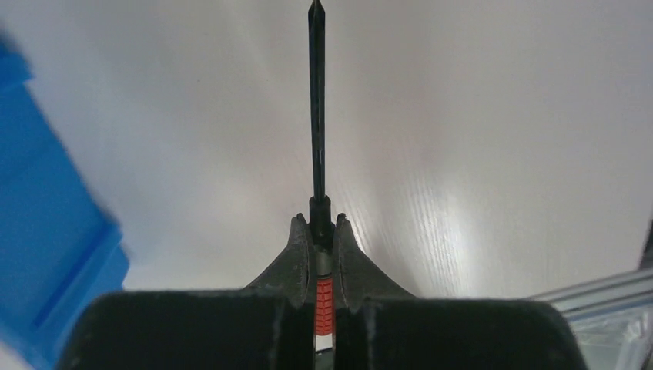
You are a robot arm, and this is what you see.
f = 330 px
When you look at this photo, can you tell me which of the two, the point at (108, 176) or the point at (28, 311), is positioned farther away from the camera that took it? the point at (108, 176)
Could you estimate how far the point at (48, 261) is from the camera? around 20.9 centimetres
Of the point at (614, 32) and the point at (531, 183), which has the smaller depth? the point at (614, 32)
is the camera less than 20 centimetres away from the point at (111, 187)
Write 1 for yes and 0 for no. 0
